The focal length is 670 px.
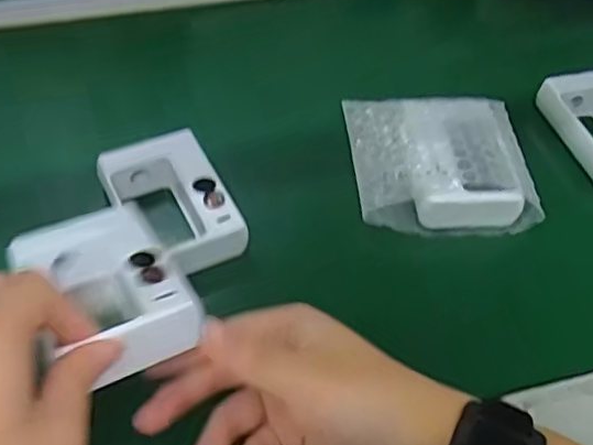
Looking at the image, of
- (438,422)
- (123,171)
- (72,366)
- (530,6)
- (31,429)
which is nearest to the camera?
(31,429)

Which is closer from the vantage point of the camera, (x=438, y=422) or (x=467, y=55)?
(x=438, y=422)

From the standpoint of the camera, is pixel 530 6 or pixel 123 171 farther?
pixel 530 6

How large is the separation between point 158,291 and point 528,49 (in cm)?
56.2

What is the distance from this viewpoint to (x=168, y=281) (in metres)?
0.29

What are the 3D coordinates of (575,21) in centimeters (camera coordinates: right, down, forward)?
(29.0, -20.8, 69.3)

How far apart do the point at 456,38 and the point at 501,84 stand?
8.1 cm

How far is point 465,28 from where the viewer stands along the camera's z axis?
681 mm

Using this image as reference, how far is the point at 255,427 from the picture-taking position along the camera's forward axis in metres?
0.31

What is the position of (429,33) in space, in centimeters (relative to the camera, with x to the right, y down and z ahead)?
(14.0, -19.8, 70.2)

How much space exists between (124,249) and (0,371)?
5.01 inches

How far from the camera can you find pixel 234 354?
0.26m

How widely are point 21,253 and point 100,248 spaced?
0.04 meters

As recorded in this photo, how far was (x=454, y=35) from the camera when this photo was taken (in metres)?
0.69

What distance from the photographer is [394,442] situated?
27.6cm

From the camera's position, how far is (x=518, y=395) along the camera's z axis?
0.35 meters

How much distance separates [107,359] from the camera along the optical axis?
10.48 inches

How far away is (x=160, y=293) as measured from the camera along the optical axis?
288mm

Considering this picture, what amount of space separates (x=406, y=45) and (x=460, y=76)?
2.65 inches

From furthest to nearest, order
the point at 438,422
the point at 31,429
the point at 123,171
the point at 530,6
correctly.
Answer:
the point at 530,6 > the point at 123,171 > the point at 438,422 > the point at 31,429

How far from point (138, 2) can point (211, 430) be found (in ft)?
1.85

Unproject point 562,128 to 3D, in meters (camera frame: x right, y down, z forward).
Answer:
(0.190, -0.067, 0.477)
